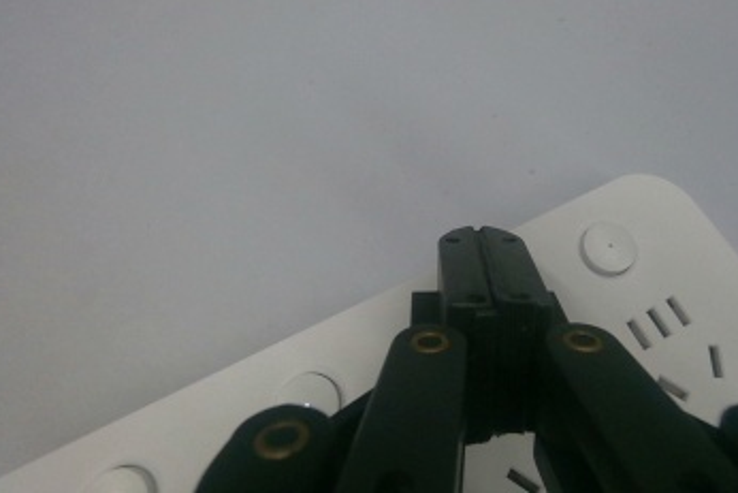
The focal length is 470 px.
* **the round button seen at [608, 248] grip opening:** 0.6 inches
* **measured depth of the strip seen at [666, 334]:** 4.5 inches
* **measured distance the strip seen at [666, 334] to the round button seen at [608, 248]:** 1.0 inches
